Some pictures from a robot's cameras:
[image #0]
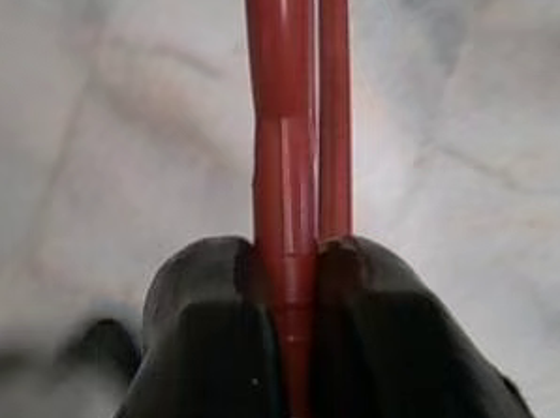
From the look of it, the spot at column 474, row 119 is 65 cm from the camera.
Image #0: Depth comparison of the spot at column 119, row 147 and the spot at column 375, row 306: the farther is the spot at column 119, row 147.
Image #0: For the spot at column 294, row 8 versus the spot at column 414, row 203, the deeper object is the spot at column 414, row 203.
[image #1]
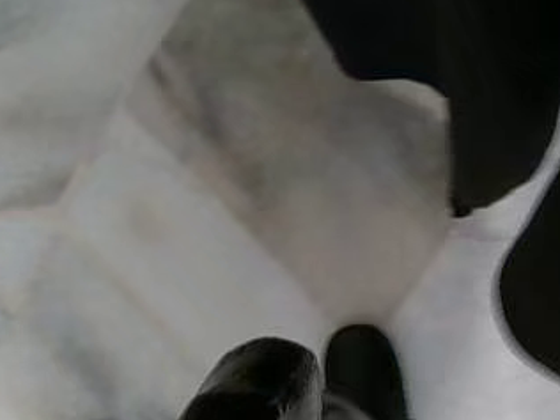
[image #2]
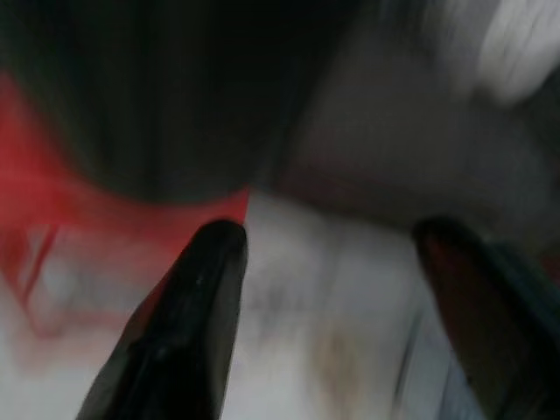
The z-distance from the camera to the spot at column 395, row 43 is 78 cm.
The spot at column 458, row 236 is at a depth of 8 cm.
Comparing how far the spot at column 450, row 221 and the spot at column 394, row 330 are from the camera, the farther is the spot at column 394, row 330.
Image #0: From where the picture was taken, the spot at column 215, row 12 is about 62 cm away.
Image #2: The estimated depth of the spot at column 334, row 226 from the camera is 90 cm.
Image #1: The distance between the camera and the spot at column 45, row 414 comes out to 69 cm.
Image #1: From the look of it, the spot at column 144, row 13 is 70 cm from the camera.
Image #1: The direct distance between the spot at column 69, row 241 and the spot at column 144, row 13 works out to 22 cm.
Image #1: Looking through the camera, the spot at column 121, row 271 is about 68 cm away.
